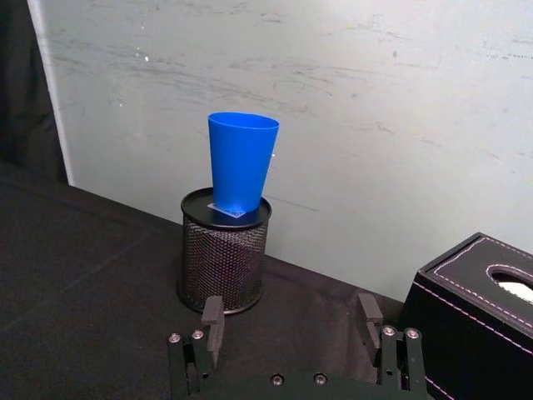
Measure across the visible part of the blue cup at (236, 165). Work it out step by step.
True span: about 5.1 cm
Edge pixels: (211, 165), (269, 165)
Span in pixels = 269 - 211 = 58 px
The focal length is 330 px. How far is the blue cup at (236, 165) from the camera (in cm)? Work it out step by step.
Depth = focal length * true span / span in pixels = 330 * 5.1 / 58 = 29.0 cm
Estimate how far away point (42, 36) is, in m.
0.787
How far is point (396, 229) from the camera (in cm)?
59.4
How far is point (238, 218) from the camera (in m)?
0.288
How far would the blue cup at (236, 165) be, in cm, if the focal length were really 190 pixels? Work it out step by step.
Depth = focal length * true span / span in pixels = 190 * 5.1 / 58 = 16.7 cm
